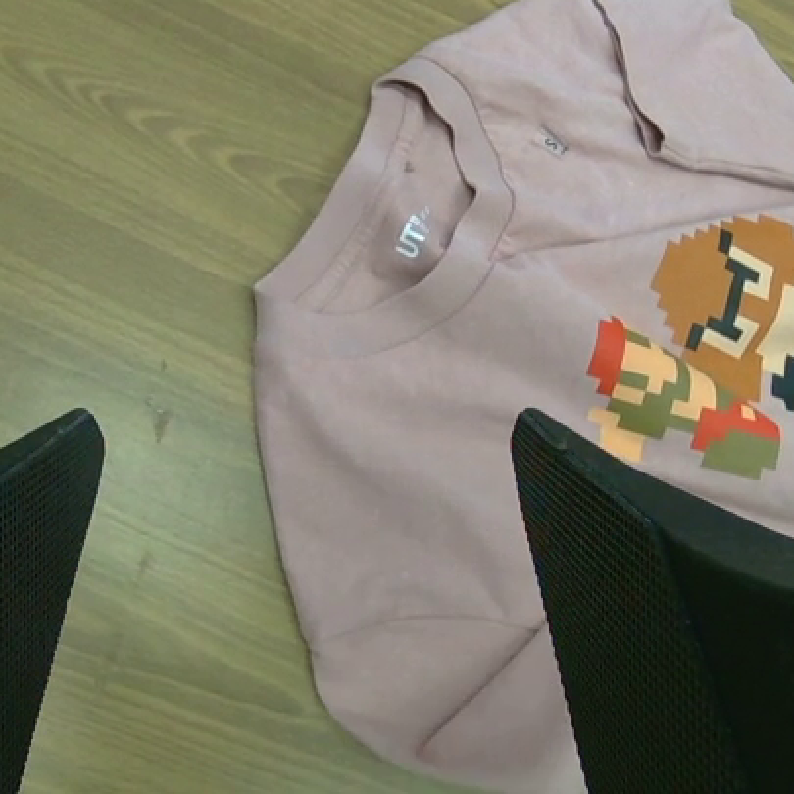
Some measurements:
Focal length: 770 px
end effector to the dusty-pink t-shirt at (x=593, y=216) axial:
22 centimeters
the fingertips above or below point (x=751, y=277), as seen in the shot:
below
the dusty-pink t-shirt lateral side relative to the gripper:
right
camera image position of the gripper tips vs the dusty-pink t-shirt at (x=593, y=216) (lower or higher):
lower
